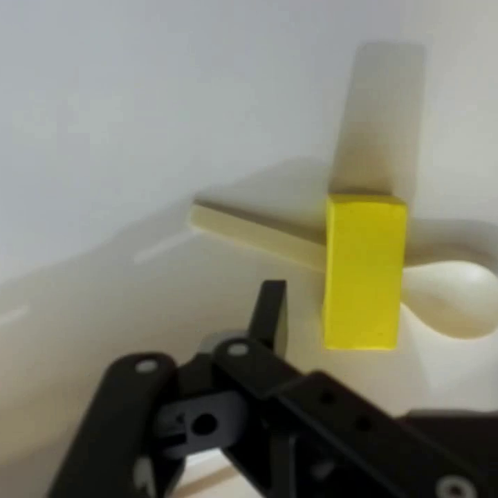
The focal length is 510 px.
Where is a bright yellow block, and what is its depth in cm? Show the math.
Position in the image: (364, 216)
Edge pixels: (362, 349), (367, 195)
Size in pixels = √((367 - 362)² + (349 - 195)²) = 154 px
True size ≈ 6.4 cm
Depth = focal length · true size / size in pixels = 510 · 6.4 / 154 = 21.2 cm
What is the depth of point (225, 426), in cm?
11.6
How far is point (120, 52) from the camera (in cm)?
20.3
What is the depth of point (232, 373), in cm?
10.7
